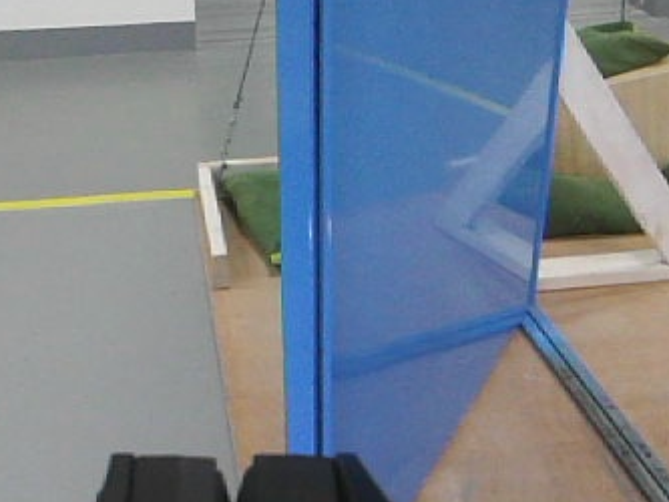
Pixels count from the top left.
In this image, the blue door located at (436, 117) is behind the surface at (316, 476) by roughly 109 centimetres.
From the look of it, the surface at (657, 223) is 201 centimetres from the camera.
Measured point to point, the surface at (563, 414) and the blue door located at (436, 117) are 65 centimetres apart.
Relative to the camera, the surface at (563, 414) sits at a depth of 164 centimetres.
The surface at (268, 332) appears at a camera distance of 188 centimetres.
As the crow flies, the surface at (647, 382) to the surface at (89, 478) is 93 centimetres.
Of the surface at (647, 382) and the surface at (75, 247), the lower depth value goes to the surface at (647, 382).
